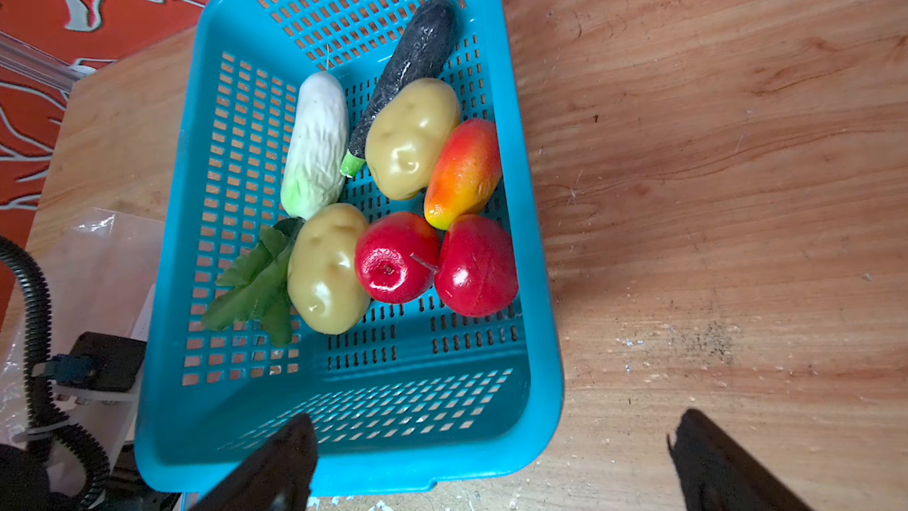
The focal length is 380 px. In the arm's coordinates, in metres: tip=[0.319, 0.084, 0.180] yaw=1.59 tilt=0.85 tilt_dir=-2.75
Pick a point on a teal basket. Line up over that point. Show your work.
Teal basket: at (430, 395)
Where the gripper would land: (553, 397)
Error right in the picture ≈ -0.093 m
Error up in the picture ≈ -0.010 m
Picture right, in the arm's axes = (cos(yaw), sin(yaw)) = (cos(1.59), sin(1.59)) = (-0.019, 1.000)
Picture up, in the arm's axes = (-sin(yaw), cos(yaw)) = (-1.000, -0.019)
Move = error right * picture right + error up * picture up = -0.093 * (-0.019, 1.000) + (-0.010) * (-1.000, -0.019) = (0.012, -0.093) m
New position = tip + move = (0.319, 0.084) + (0.012, -0.093) = (0.331, -0.009) m
Distance to move = sqrt(0.012^2 + (-0.093)^2) = 0.094 m
Lined up to begin with (within 0.02 m)? 0.094 >= 0.02, so no
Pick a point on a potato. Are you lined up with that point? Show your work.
Potato: at (326, 293)
Where the gripper would land: (553, 397)
Error right in the picture ≈ -0.181 m
Error up in the picture ≈ 0.052 m
Picture right, in the arm's axes = (cos(yaw), sin(yaw)) = (cos(1.59), sin(1.59)) = (-0.019, 1.000)
Picture up, in the arm's axes = (-sin(yaw), cos(yaw)) = (-1.000, -0.019)
Move = error right * picture right + error up * picture up = -0.181 * (-0.019, 1.000) + 0.052 * (-1.000, -0.019) = (-0.049, -0.182) m
New position = tip + move = (0.319, 0.084) + (-0.049, -0.182) = (0.270, -0.098) m
Distance to move = sqrt((-0.049)^2 + (-0.182)^2) = 0.188 m
Lined up (within 0.02 m)? 0.188 >= 0.02, so no
